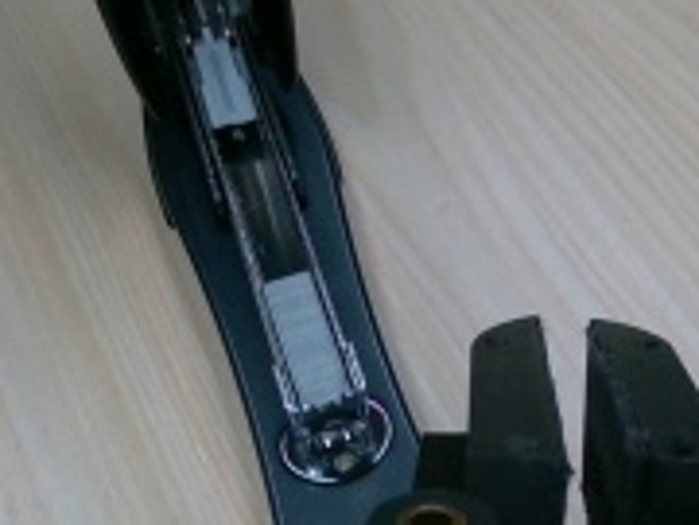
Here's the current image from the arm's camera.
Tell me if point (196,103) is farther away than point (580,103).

No.

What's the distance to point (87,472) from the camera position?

~9.1 inches.

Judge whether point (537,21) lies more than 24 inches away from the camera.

No.

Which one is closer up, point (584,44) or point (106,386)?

Point (106,386).

